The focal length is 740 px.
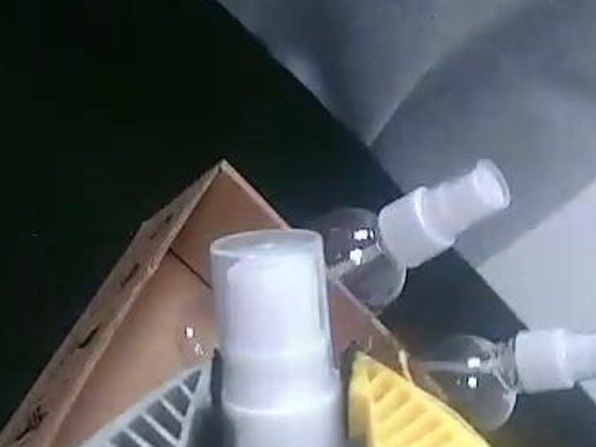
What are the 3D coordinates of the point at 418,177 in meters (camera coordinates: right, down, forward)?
(0.092, -0.035, 0.570)

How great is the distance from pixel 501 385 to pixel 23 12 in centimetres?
26.9

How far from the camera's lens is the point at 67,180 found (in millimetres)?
318

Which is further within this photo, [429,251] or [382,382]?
[429,251]

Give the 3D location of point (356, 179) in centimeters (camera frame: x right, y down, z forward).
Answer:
(4.0, -3.0, 50.9)

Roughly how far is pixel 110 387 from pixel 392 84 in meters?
0.286

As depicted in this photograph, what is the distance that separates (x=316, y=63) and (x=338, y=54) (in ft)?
0.049

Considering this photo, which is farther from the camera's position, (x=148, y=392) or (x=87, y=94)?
(x=87, y=94)

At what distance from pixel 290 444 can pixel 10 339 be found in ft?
0.563

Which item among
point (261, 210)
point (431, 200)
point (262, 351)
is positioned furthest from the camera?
point (261, 210)

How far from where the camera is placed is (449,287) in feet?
1.762

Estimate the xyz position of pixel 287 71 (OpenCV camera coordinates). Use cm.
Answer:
(-0.7, -10.3, 51.3)

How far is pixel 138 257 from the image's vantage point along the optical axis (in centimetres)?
28.5

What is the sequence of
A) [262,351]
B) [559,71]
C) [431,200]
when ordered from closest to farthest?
[262,351] < [431,200] < [559,71]

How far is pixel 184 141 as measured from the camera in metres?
0.390

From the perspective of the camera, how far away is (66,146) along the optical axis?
32.8 cm

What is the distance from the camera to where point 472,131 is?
1.741ft

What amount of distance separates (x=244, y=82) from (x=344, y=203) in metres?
0.098

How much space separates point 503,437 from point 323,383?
39.4cm

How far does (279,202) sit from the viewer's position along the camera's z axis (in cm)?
42.5

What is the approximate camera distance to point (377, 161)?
0.547 m

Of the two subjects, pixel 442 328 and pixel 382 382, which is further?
pixel 442 328

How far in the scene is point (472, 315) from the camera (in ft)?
1.773
